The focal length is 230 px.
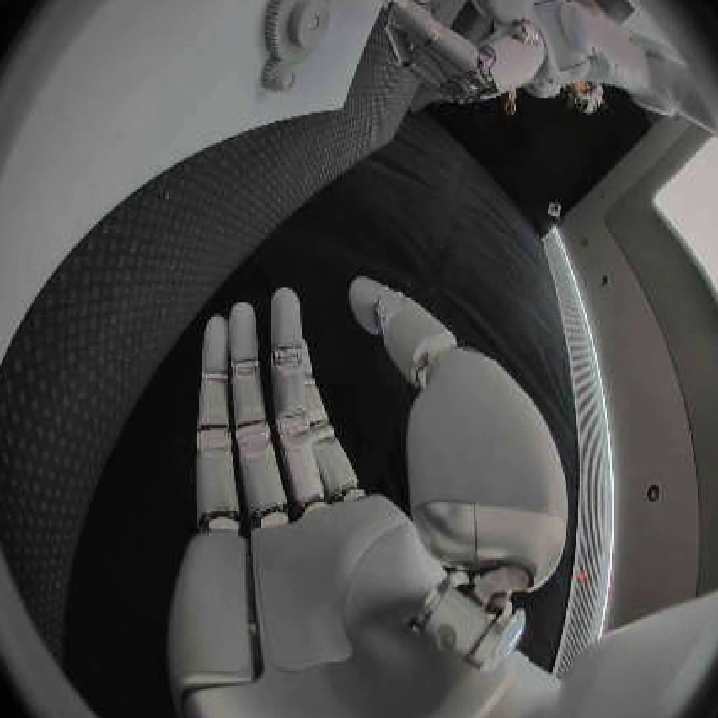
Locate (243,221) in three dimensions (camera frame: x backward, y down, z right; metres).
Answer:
(-0.210, -0.119, -0.125)

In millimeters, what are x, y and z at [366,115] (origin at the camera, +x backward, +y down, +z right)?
(-320, -352, 11)

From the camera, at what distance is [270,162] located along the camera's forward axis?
192 millimetres

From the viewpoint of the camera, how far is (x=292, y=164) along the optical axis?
0.230 metres

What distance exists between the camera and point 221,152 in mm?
127

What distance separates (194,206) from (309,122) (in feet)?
0.508

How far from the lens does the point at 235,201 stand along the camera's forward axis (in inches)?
7.03

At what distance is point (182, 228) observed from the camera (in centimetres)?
13.4

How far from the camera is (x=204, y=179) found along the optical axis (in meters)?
0.128

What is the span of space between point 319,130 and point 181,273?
0.215 meters

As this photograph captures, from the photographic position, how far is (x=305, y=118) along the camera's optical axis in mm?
193

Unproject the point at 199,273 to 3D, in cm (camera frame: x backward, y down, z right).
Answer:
(-18.4, -6.7, -15.5)

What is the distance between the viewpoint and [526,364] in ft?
3.167

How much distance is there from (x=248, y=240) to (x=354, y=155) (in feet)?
0.990

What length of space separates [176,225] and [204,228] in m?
0.036

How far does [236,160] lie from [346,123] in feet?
0.733

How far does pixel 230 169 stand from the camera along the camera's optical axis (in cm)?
14.7
